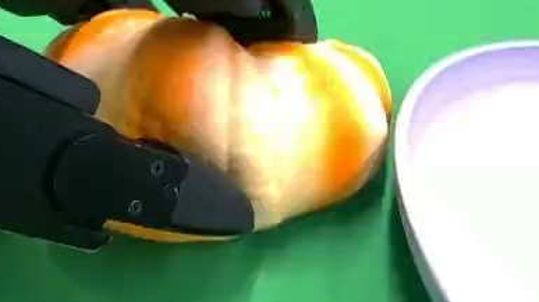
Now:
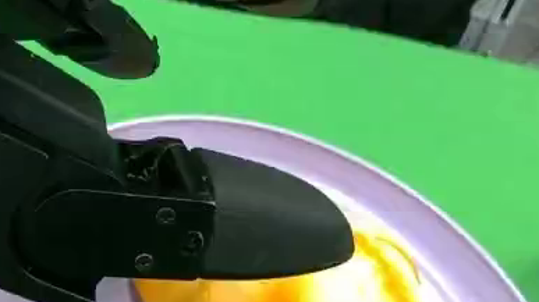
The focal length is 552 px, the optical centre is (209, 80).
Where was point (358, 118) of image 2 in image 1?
out of view
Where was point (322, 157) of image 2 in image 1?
out of view
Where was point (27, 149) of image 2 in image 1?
on the gripper
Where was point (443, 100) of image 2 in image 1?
out of view
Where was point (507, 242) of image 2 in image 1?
out of view
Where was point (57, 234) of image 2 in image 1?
on the gripper
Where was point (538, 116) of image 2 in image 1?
out of view
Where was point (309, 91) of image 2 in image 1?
out of view
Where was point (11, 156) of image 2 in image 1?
on the gripper
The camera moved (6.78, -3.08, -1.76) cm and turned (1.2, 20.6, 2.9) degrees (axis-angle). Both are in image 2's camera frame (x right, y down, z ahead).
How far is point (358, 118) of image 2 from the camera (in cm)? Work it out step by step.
Match in image 1: out of view, so can't triangulate
Estimated depth ≈ 36.2 cm
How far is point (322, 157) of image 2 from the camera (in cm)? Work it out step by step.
Match in image 1: out of view, so can't triangulate
Estimated depth ≈ 26.2 cm
